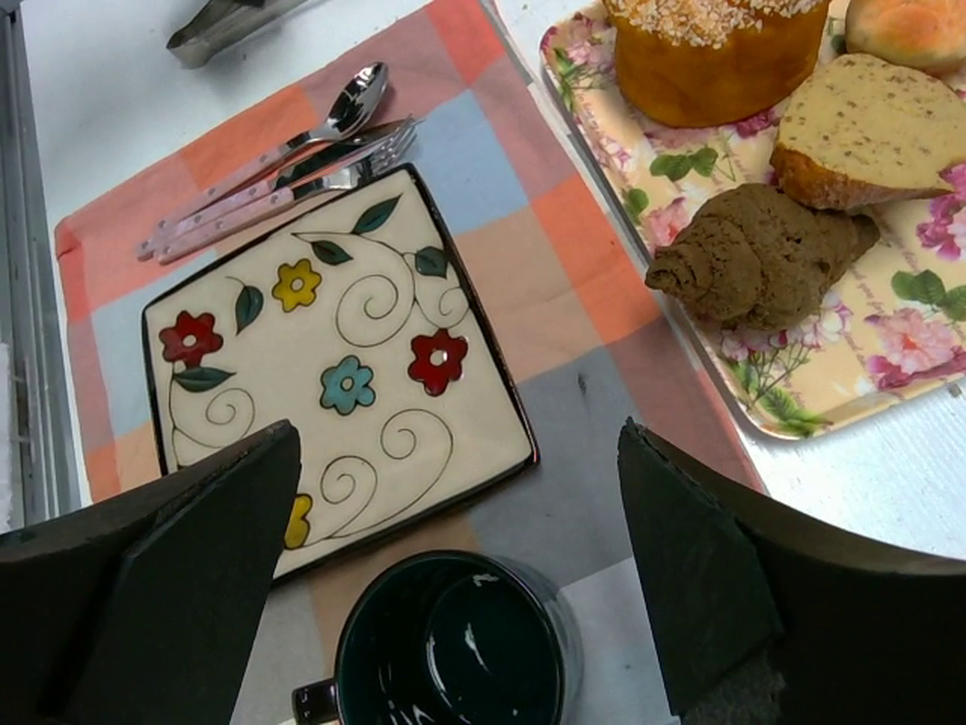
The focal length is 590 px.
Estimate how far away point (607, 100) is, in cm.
36.7
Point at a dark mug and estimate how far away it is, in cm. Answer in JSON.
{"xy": [461, 635], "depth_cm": 28.3}
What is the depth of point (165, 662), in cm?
8.4
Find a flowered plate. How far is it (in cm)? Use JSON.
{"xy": [340, 325], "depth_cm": 36.2}
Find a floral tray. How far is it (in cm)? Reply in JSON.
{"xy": [880, 343], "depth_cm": 28.2}
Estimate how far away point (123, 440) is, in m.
0.390
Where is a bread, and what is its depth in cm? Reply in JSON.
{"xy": [702, 64], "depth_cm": 29.9}
